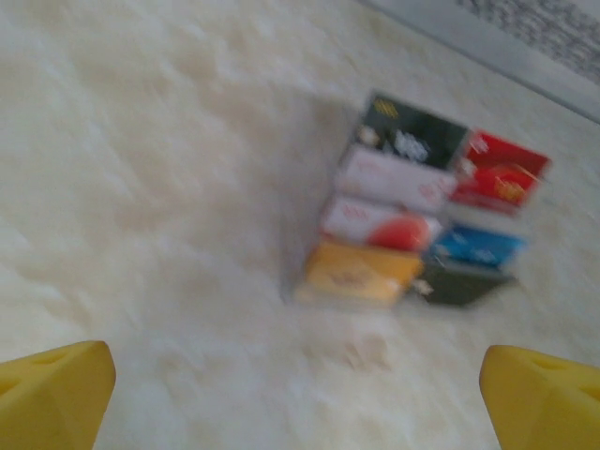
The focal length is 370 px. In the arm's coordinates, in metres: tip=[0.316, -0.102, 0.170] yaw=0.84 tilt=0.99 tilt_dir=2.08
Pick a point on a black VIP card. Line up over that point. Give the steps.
Black VIP card: at (405, 131)
Where the gripper would land: (178, 388)
Error right in the image ≈ 0.104 m
Error up in the image ≈ 0.154 m
Image right, in the arm's axes = (cos(yaw), sin(yaw)) = (cos(0.84), sin(0.84)) = (0.667, 0.745)
Image up, in the arm's axes = (-sin(yaw), cos(yaw)) = (-0.745, 0.667)
Move = error right * image right + error up * image up = 0.104 * (0.667, 0.745) + 0.154 * (-0.745, 0.667) = (-0.045, 0.180) m
Goal = tip + move = (0.316, -0.102) + (-0.045, 0.180) = (0.271, 0.078) m
Length of the move = sqrt((-0.045)^2 + 0.180^2) = 0.186 m
Lined up before moving (within 0.02 m)? 0.186 >= 0.02, so no
